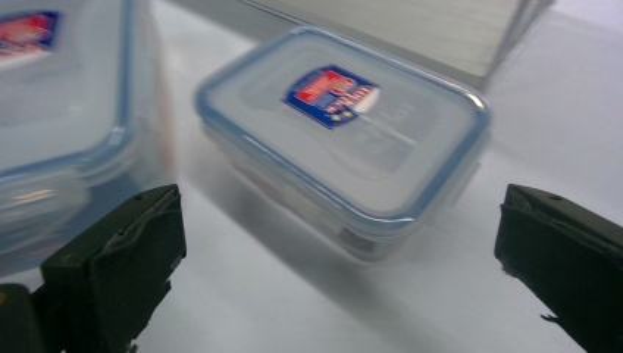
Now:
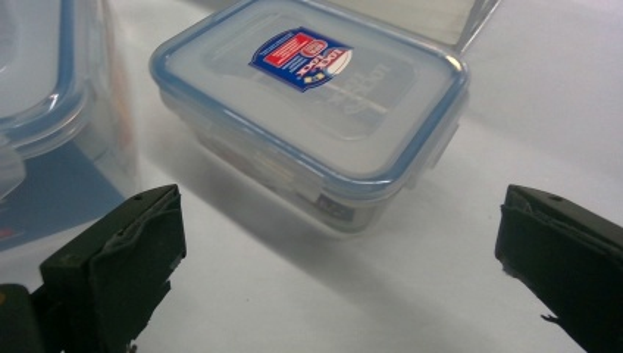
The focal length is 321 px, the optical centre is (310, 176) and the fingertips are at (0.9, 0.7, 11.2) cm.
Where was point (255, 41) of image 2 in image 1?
[288, 77]
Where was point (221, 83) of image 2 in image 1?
[255, 118]
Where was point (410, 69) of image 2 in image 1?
[434, 108]
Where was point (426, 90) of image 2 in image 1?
[449, 130]
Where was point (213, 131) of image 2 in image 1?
[248, 163]
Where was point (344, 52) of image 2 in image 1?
[371, 90]
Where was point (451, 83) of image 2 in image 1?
[474, 122]
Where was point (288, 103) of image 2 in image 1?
[317, 140]
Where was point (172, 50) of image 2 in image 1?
[213, 85]
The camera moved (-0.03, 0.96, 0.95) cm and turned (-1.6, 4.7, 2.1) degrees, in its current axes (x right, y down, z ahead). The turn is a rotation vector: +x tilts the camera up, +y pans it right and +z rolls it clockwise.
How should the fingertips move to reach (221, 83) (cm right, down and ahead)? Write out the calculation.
Match in image 1: (255, 118)
Lens distortion: small
Without the rotation = (255, 118) rotated by (1.6, -4.7, -2.1) degrees = (225, 110)
Disparity in y = 110 - 83 = 27 px
Pixels from centre = 110 - 176 = -66 px
Depth = (focal length * move down - pixels from centre * move ahead) / disparity = (321 * 0.96 - (-66) * 0.95) / 27 = (308.16 - (-62.7)) / 27 = 370.86 / 27 = 13.7 cm
Right of the camera = (x - centre x) * depth / focal length = (221 - 310) * 13.7 / 321 = -3.8 cm
Down from the camera = (y - centre y) * depth / focal length = (83 - 176) * 13.7 / 321 = -4.0 cm
From the fingertips = (right, down, depth) - fingertips = (-3.8, -4.0, 13.7) - (0.9, 0.7, 11.2) = (-4.7, -4.7, 2.5) cm
If I closed now, would that point be between the fingertips? no
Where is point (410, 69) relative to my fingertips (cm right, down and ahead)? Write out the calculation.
Match in image 1: (434, 108)
Lens distortion: small
Without the rotation = (434, 108) rotated by (1.6, -4.7, -2.1) degrees = (403, 97)
Disparity in y = 97 - 69 = 28 px
Pixels from centre = 97 - 176 = -79 px
Depth = (focal length * move down - pixels from centre * move ahead) / disparity = (321 * 0.96 - (-79) * 0.95) / 28 = (308.16 - (-75.05)) / 28 = 383.21 / 28 = 13.7 cm
Right of the camera = (x - centre x) * depth / focal length = (410 - 310) * 13.7 / 321 = 4.3 cm
Down from the camera = (y - centre y) * depth / focal length = (69 - 176) * 13.7 / 321 = -4.6 cm
From the fingertips = (right, down, depth) - fingertips = (4.3, -4.6, 13.7) - (0.9, 0.7, 11.2) = (3.4, -5.3, 2.5) cm
If I closed now, would that point be between the fingertips? no
